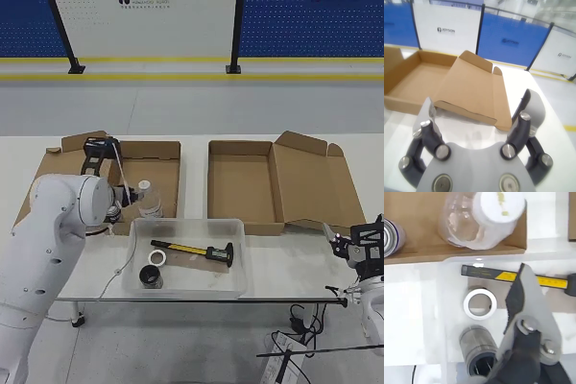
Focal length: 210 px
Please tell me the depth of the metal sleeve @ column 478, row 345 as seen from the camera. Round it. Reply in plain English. The estimated depth of the metal sleeve @ column 478, row 345 from the camera is 12 in.
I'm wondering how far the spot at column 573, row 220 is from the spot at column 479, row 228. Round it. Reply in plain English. From the spot at column 479, row 228 to the spot at column 573, row 220 it is 9 in.
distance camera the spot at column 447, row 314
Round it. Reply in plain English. The image puts the spot at column 447, row 314 at a depth of 13 in.
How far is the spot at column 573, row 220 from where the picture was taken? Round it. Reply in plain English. The range from the camera to the spot at column 573, row 220 is 13 in.
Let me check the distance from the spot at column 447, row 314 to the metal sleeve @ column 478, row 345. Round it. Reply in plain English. The 3D distance between the spot at column 447, row 314 and the metal sleeve @ column 478, row 345 comes to 3 in.
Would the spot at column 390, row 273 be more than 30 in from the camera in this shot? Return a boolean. false
